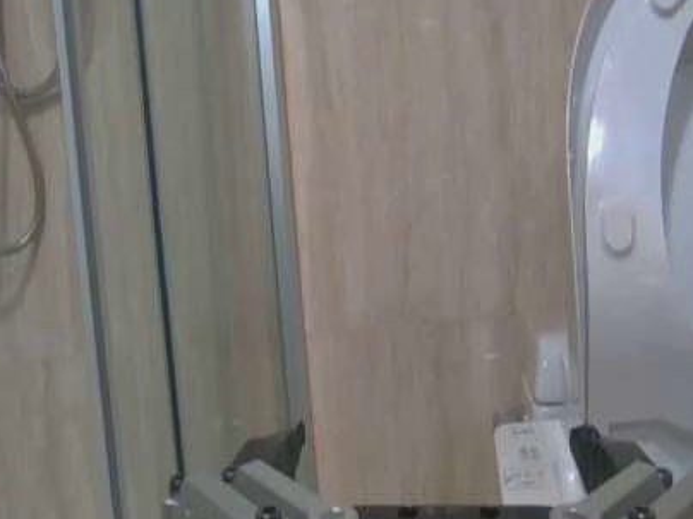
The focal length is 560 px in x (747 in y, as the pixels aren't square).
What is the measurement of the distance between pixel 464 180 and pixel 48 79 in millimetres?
737

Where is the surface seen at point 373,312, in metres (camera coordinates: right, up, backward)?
(0.044, -0.065, -0.916)

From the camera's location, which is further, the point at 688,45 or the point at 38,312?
the point at 38,312

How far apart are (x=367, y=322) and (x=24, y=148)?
2.152ft

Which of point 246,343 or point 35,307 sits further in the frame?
point 35,307

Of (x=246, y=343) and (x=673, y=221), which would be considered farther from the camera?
(x=246, y=343)

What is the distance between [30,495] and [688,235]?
1.115 meters

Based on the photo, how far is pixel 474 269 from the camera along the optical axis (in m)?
0.887

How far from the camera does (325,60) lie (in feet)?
3.082

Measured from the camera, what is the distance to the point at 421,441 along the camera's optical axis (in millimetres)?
892

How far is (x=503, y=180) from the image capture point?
34.72 inches

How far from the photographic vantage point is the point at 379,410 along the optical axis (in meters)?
0.908

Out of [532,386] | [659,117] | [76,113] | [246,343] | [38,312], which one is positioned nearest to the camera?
[76,113]

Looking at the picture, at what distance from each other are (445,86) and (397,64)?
85 millimetres

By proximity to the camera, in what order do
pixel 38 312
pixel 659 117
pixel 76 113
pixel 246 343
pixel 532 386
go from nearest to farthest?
pixel 76 113 < pixel 659 117 < pixel 532 386 < pixel 246 343 < pixel 38 312

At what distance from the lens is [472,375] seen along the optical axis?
2.892ft

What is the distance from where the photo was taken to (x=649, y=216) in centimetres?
54.2

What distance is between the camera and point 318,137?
94.0 cm

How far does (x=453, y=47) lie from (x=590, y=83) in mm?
334

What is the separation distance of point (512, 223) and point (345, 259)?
0.277 m

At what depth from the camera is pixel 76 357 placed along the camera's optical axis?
3.429 ft

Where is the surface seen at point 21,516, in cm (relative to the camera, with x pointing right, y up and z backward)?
(-57.7, -34.6, -106.4)

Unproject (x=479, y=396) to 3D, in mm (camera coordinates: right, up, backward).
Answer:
(214, -166, -879)
